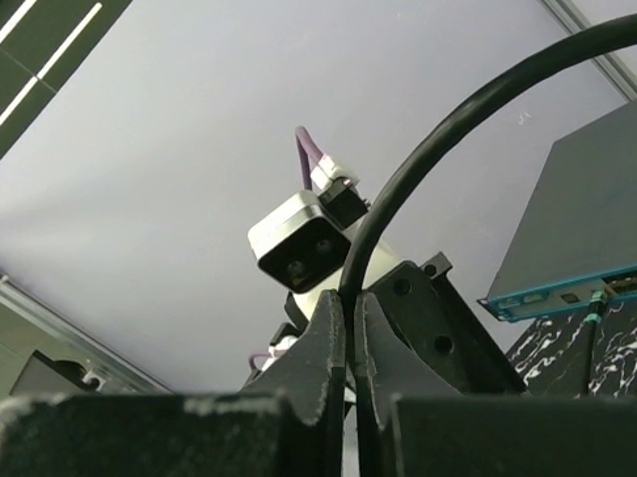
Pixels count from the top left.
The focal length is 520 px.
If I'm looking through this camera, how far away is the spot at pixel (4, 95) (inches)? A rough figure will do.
I'd say 88 inches.
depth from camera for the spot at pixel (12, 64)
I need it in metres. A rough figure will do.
Estimated at 2.22 metres.
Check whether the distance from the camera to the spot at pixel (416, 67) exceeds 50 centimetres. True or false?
true
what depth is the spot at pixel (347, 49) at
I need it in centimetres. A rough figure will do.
Somewhere near 91 centimetres.
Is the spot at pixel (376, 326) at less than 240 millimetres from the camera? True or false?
true
